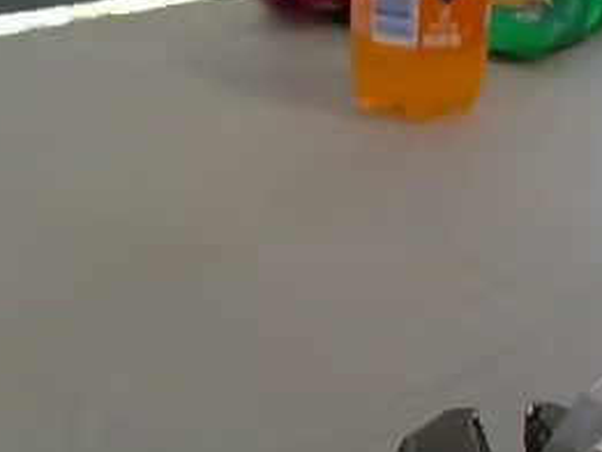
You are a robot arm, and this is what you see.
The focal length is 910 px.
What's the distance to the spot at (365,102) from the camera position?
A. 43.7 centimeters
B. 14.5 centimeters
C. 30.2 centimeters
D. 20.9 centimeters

A

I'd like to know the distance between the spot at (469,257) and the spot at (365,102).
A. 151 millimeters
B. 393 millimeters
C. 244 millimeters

A

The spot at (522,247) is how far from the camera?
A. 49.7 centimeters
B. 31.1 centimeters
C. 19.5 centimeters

B

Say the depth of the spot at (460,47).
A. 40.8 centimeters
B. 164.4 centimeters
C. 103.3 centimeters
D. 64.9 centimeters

A

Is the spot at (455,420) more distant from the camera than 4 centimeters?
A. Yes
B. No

A

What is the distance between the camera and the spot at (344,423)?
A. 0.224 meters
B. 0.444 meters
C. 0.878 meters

A

